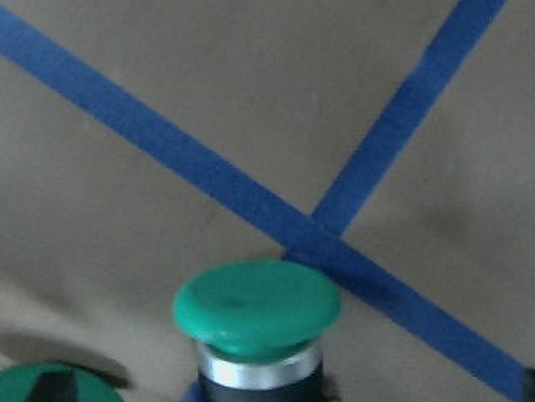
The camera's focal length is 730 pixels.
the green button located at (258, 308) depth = 6 in
